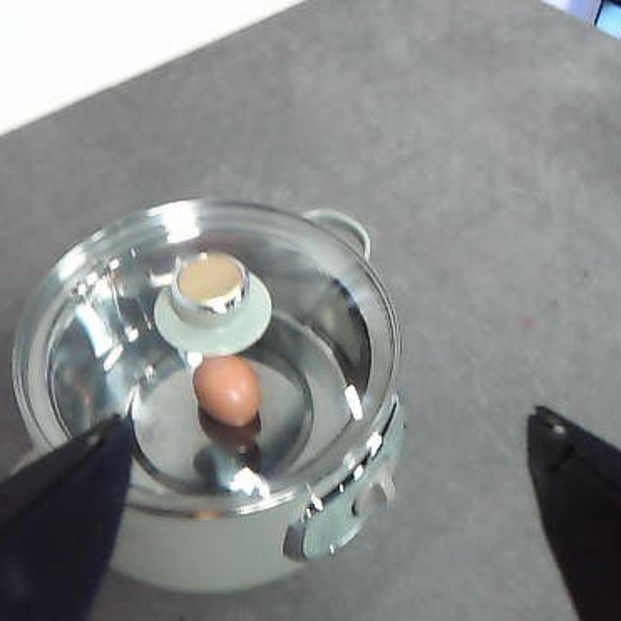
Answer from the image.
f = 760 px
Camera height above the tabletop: 21.0 inches
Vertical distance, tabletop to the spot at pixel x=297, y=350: 1.6 inches
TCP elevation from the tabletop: 16.4 inches
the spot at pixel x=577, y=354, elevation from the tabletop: 0.0 inches
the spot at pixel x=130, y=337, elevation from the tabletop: 2.8 inches
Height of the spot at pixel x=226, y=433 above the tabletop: 0.9 inches
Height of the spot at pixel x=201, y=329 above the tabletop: 6.8 inches
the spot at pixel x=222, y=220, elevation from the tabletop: 5.2 inches
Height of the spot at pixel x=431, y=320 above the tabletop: 0.0 inches
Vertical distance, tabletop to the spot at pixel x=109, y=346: 3.1 inches
